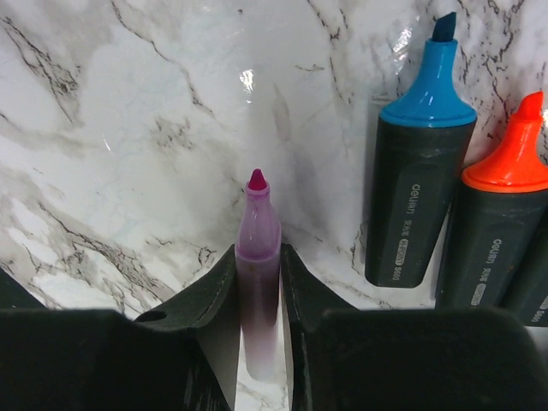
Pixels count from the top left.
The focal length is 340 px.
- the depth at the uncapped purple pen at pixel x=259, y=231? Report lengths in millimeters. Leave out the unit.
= 118
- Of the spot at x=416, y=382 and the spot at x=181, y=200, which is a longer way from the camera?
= spot at x=181, y=200
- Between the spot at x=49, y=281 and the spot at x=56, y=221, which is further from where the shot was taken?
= spot at x=49, y=281
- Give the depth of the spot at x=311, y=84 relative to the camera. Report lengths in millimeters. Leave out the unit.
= 107
